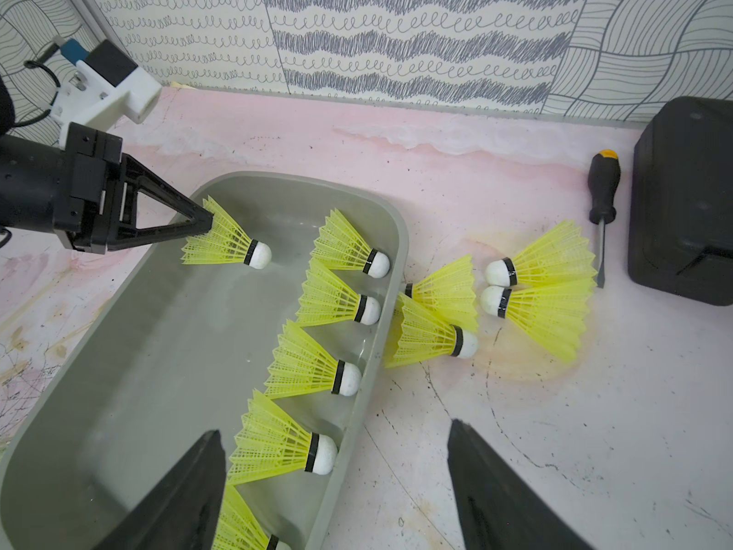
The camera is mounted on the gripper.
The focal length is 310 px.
Question: For the shallow grey plastic storage box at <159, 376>, what's the left/right correction for the gripper?
[a] right: 0.180 metres
[b] left: 0.180 metres
Answer: b

Question: Determine which is closer to the fingertips between the screwdriver and the corner shuttlecock at <275, 449>.
[a] the corner shuttlecock
[b] the screwdriver
Answer: a

Question: Given the gripper's current pointing direction, how far ahead of the fingertips is the shallow grey plastic storage box?
[a] 0.172 metres
[b] 0.025 metres
[c] 0.047 metres
[d] 0.090 metres
Answer: a

